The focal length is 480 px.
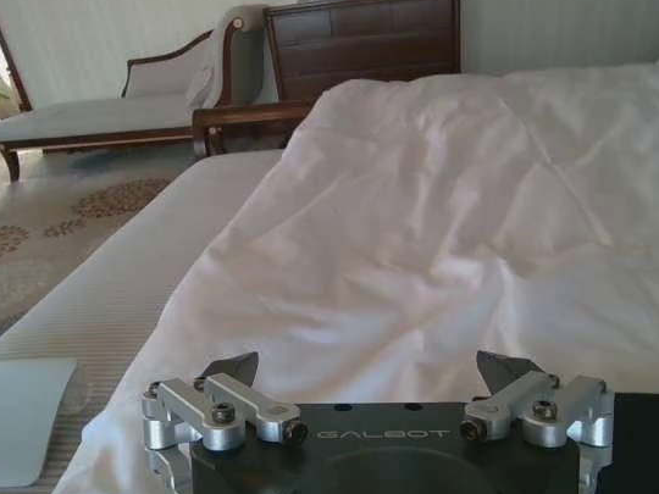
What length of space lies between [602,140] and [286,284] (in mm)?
655

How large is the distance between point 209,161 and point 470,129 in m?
0.96

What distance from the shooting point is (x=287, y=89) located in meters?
3.07

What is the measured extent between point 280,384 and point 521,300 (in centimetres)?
22.0

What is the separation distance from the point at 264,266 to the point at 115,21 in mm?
3637

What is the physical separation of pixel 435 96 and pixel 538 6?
96.52 inches

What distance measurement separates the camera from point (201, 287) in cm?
47.6

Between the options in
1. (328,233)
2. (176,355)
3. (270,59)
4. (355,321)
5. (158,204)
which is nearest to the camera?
(176,355)

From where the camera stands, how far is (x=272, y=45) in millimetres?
2963

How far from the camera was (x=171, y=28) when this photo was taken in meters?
3.42

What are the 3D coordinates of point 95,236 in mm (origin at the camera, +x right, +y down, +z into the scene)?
(-1097, -51, 2289)

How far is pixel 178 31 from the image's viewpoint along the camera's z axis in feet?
11.22

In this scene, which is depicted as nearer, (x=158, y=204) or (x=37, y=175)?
(x=158, y=204)

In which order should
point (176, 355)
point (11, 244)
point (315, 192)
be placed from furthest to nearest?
point (11, 244) > point (315, 192) > point (176, 355)

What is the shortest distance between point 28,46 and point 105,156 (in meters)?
0.98

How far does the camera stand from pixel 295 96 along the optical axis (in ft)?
10.09

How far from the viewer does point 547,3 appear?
307.9 centimetres

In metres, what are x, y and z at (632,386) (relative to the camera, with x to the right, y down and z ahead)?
(0.220, 0.101, 0.340)

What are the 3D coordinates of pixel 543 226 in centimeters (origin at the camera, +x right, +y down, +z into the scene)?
(25.5, -2.4, 56.5)

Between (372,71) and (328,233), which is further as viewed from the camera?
(372,71)

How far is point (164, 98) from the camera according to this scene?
3.26m

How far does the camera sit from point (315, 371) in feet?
1.29

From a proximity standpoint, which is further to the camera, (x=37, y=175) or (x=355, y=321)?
(x=37, y=175)
